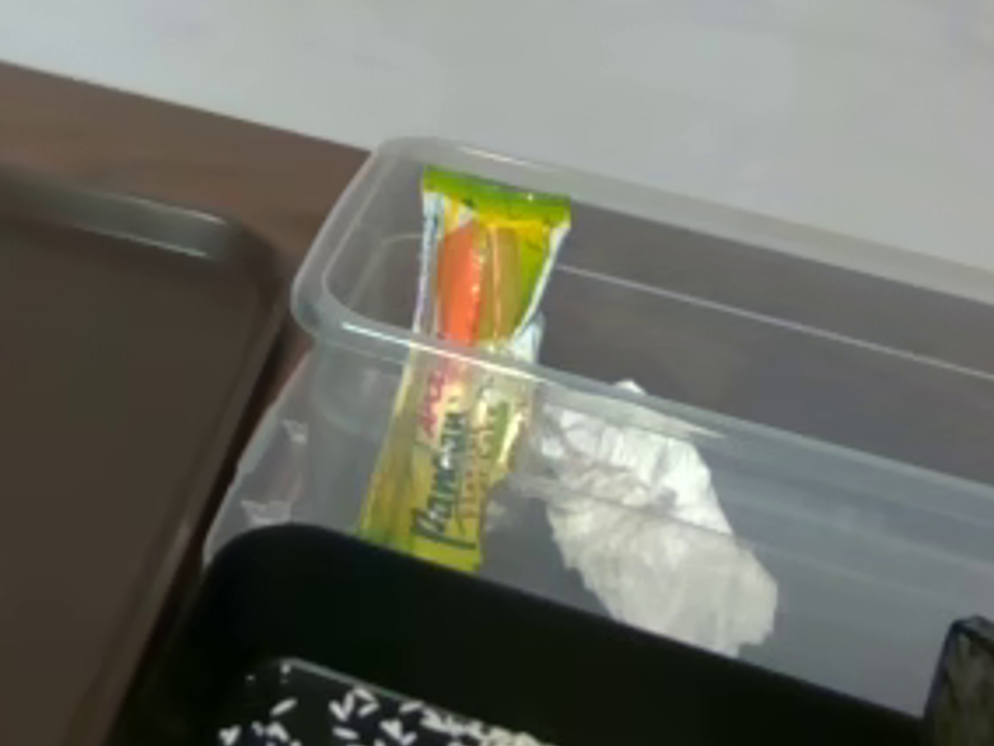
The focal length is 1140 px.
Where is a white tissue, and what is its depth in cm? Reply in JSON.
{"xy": [645, 534], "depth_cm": 32.8}
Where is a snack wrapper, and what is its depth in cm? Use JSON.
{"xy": [498, 229], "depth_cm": 34.9}
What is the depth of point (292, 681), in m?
0.30
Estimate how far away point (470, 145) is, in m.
0.60
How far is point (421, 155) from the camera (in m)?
0.36
